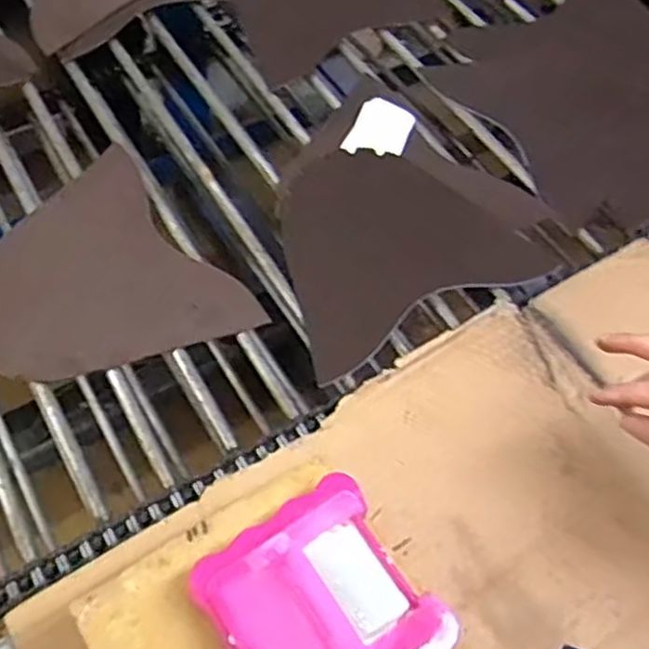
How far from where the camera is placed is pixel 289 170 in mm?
724

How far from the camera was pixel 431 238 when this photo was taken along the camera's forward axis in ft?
2.29

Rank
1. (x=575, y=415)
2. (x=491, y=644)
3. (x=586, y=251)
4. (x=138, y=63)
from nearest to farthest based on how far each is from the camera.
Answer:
(x=491, y=644)
(x=575, y=415)
(x=586, y=251)
(x=138, y=63)

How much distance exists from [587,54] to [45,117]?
602 millimetres

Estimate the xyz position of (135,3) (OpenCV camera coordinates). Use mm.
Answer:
(-227, -385, 846)

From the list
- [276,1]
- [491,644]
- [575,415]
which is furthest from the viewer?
[276,1]

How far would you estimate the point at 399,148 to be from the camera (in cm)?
73.3

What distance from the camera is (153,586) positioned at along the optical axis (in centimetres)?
41.0

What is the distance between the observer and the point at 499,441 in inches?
22.49

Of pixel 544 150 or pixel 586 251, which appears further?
pixel 544 150

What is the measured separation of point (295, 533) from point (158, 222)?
0.38m

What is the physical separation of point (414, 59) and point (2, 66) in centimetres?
46.5

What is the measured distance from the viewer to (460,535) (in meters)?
0.54

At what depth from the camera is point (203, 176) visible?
711 mm

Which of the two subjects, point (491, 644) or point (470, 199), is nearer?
point (491, 644)

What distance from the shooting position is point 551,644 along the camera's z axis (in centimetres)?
50.8

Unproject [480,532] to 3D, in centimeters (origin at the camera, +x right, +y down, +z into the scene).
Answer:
(11.0, 14.8, 53.8)

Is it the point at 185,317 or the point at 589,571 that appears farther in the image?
the point at 185,317

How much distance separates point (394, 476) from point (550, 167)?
41.6 cm

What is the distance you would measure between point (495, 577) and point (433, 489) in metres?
0.07

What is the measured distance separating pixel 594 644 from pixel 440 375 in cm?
21.0

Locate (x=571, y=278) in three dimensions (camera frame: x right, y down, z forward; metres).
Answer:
(0.212, -0.041, 0.651)

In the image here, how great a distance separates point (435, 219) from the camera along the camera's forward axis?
2.318ft
